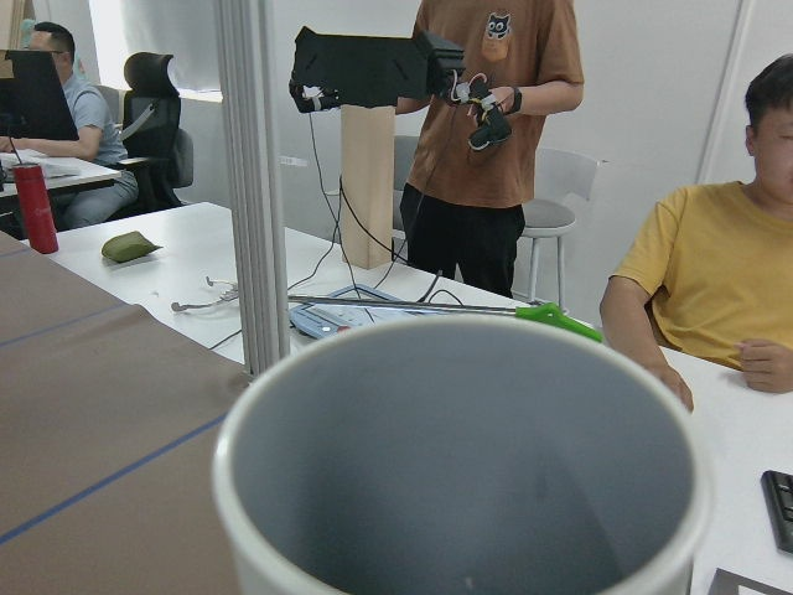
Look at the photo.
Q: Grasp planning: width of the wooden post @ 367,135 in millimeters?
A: 124 mm.
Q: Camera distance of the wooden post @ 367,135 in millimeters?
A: 1354 mm.
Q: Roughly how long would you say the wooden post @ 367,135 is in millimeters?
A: 389 mm.
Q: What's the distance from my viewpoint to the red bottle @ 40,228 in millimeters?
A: 1457 mm.
